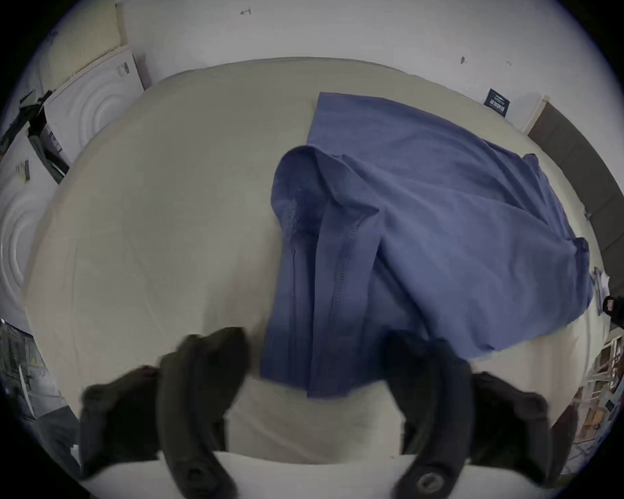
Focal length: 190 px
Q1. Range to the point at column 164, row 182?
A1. The camera is 18 cm from the point at column 164, row 182.

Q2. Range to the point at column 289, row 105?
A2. The camera is 26 cm from the point at column 289, row 105.

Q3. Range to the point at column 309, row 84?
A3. The camera is 31 cm from the point at column 309, row 84.

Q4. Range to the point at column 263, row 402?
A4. The camera is 11 cm from the point at column 263, row 402.

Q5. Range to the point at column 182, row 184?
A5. The camera is 18 cm from the point at column 182, row 184.

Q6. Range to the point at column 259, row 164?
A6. The camera is 19 cm from the point at column 259, row 164.

